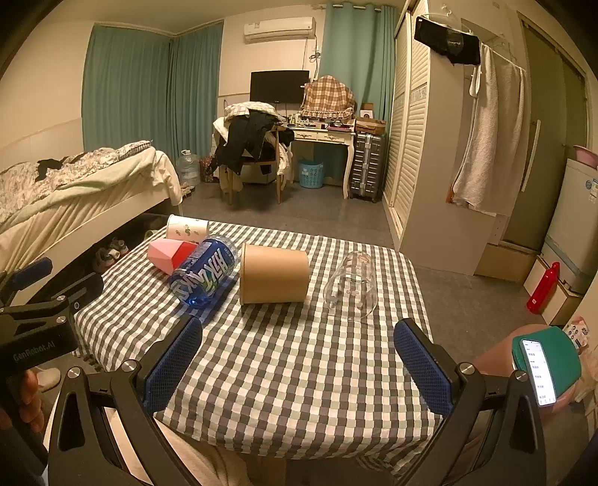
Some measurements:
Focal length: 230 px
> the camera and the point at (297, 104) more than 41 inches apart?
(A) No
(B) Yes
B
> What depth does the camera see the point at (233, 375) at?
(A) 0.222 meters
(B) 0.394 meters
A
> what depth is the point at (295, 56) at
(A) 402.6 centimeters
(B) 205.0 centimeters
B
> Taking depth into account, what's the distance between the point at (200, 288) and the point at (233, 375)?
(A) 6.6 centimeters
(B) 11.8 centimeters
B
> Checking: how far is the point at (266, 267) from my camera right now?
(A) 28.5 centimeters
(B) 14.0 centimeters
A
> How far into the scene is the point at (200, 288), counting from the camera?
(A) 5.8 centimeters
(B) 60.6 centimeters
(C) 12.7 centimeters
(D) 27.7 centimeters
D
